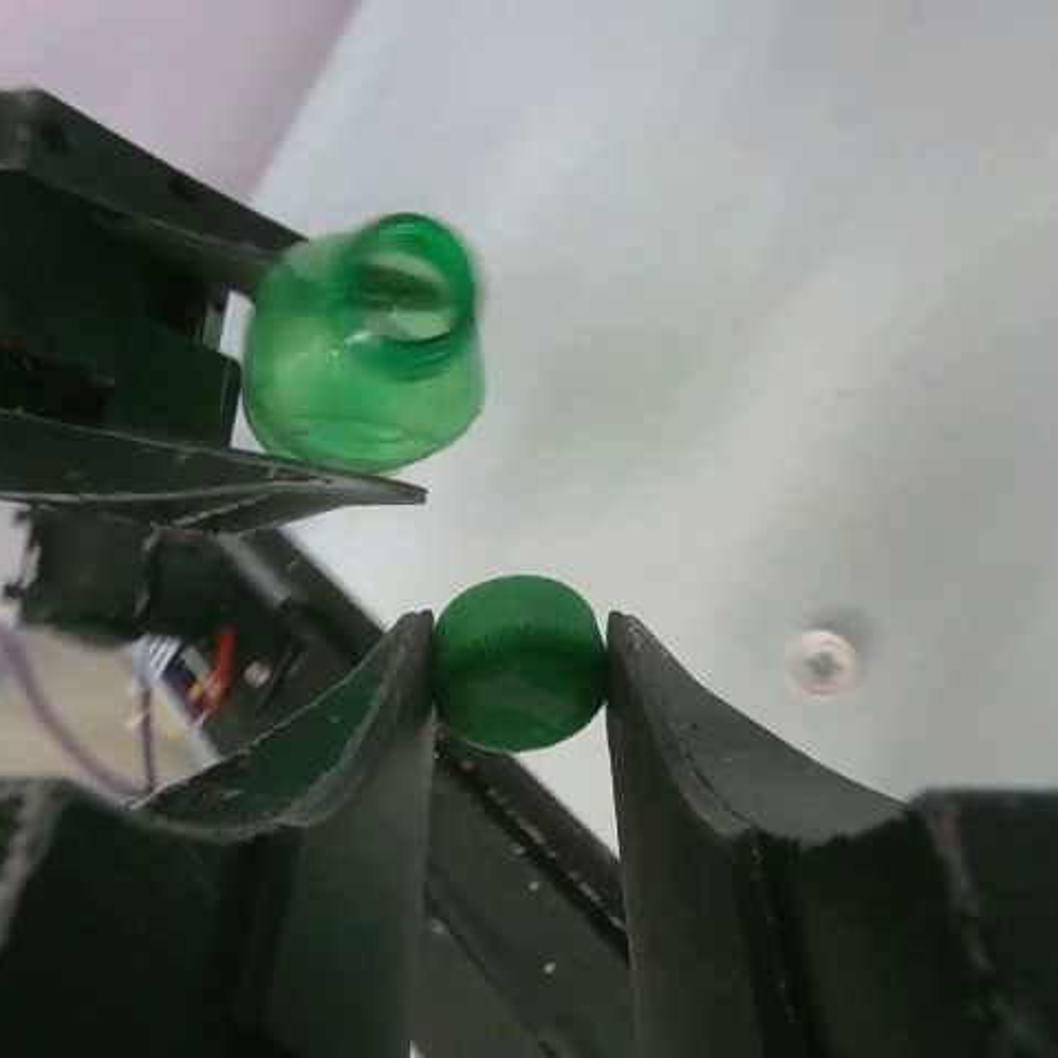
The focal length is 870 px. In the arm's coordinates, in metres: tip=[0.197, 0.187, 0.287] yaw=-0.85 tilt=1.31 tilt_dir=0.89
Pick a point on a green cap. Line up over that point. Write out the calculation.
Green cap: at (523, 655)
Going straight down, the gripper lands at: (522, 631)
Error right in the image: about 0.011 m
Error up in the image: about -0.009 m
Image right, in the arm's axes = (cos(yaw), sin(yaw)) = (cos(-0.85), sin(-0.85)) = (0.660, -0.751)
Image up, in the arm's axes = (-sin(yaw), cos(yaw)) = (0.751, 0.660)
Move = error right * image right + error up * image up = 0.011 * (0.660, -0.751) + (-0.009) * (0.751, 0.660) = (0.001, -0.014) m
Goal = tip + move = (0.197, 0.187) + (0.001, -0.014) = (0.198, 0.173) m
Distance to move = sqrt(0.001^2 + (-0.014)^2) = 0.014 m
Lined up to begin with (within 0.02 m)? 0.014 < 0.02, so yes
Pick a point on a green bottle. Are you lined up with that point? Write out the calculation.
Green bottle: at (366, 380)
Going straight down, the gripper lands at: (522, 631)
Error right in the image: about -0.037 m
Error up in the image: about 0.061 m
Image right, in the arm's axes = (cos(yaw), sin(yaw)) = (cos(-0.85), sin(-0.85)) = (0.660, -0.751)
Image up, in the arm's axes = (-sin(yaw), cos(yaw)) = (0.751, 0.660)
Move = error right * image right + error up * image up = -0.037 * (0.660, -0.751) + 0.061 * (0.751, 0.660) = (0.021, 0.068) m
Goal = tip + move = (0.197, 0.187) + (0.021, 0.068) = (0.218, 0.255) m
Distance to move = sqrt(0.021^2 + 0.068^2) = 0.071 m
Lined up (within 0.02 m)? 0.071 >= 0.02, so no
